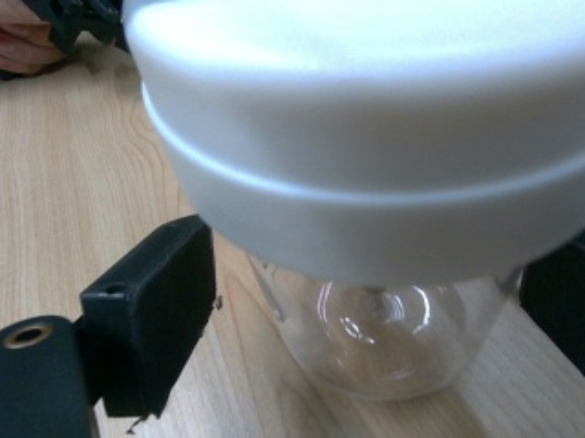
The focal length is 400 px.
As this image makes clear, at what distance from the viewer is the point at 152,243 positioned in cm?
8.0

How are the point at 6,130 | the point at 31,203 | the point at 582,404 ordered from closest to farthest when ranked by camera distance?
the point at 582,404
the point at 31,203
the point at 6,130

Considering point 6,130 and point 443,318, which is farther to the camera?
point 6,130

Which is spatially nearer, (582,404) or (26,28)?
(582,404)

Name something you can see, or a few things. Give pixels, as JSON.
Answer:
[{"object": "white lid", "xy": [399, 117]}]

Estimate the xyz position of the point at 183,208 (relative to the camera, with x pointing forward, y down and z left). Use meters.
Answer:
(0.196, -0.005, 0.051)

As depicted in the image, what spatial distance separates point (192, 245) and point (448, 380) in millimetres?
93

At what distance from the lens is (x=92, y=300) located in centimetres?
6.5

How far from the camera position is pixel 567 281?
0.242 ft

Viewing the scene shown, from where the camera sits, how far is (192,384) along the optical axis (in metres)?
0.138

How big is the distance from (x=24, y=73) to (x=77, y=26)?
9.8 cm

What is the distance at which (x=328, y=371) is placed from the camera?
0.130 m

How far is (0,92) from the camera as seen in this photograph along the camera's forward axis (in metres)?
0.302

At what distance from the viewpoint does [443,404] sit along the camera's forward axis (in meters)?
0.119

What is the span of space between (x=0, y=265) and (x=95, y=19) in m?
0.147

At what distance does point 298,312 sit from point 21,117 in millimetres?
247

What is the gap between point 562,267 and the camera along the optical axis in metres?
0.075

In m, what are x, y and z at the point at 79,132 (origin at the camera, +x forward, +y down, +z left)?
(0.254, -0.053, 0.129)
